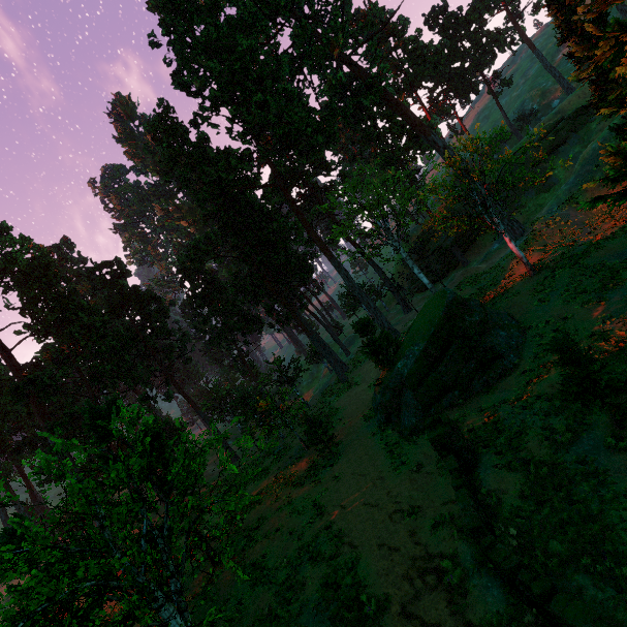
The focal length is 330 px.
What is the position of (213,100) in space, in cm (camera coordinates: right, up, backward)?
(-914, 1928, -3029)

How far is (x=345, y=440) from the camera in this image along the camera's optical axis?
2355cm

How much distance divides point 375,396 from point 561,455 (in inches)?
471

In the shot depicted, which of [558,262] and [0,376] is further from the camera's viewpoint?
[0,376]

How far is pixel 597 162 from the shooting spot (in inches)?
1164

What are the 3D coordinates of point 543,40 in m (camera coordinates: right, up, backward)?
(47.96, 56.74, -70.60)

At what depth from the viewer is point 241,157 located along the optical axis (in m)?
36.1

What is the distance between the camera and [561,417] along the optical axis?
1271 cm

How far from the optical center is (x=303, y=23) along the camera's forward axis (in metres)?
28.7

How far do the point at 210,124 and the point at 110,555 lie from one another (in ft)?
110

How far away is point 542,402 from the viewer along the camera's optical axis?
1398cm

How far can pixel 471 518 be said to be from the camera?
32.5 feet

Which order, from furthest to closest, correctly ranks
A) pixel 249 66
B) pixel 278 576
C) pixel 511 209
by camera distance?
1. pixel 511 209
2. pixel 249 66
3. pixel 278 576

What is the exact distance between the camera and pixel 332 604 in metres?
11.7

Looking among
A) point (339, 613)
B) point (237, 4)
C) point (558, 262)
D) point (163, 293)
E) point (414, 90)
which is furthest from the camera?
point (163, 293)

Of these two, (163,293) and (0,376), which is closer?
(0,376)

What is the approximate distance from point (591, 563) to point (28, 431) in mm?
65204

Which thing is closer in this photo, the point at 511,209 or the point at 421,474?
the point at 421,474

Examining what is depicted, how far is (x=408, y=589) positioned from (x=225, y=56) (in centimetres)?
4132

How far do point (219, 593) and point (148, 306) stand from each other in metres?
35.5

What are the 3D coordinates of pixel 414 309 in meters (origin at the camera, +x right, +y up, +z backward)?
(11.91, 0.42, -39.19)

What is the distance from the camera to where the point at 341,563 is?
1322 centimetres

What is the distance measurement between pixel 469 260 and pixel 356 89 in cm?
2585
